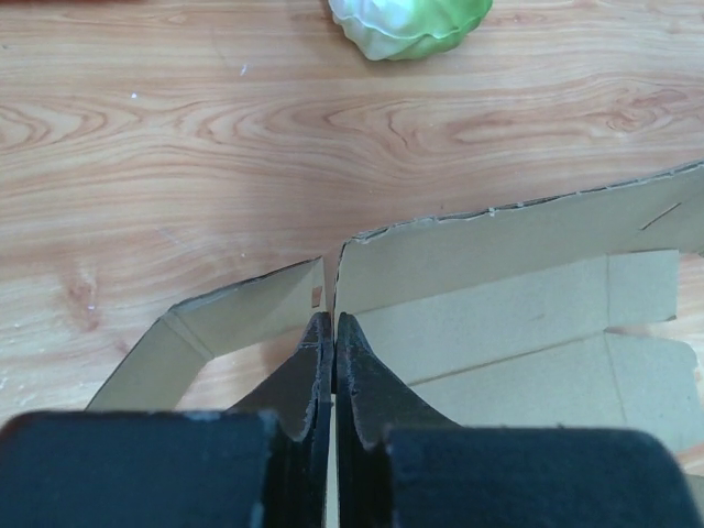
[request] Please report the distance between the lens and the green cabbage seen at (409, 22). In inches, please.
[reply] Close to 9.9 inches.
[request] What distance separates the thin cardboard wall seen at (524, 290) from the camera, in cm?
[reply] That's 29.2 centimeters.
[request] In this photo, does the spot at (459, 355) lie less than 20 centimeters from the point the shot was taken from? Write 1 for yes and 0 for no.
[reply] 0
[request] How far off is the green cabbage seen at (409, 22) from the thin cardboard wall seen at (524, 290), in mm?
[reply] Looks like 167 millimeters.
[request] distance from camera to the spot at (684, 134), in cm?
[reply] The camera is 36.6 centimeters from the spot at (684, 134).
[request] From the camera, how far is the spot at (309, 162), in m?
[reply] 0.283 meters from the camera.
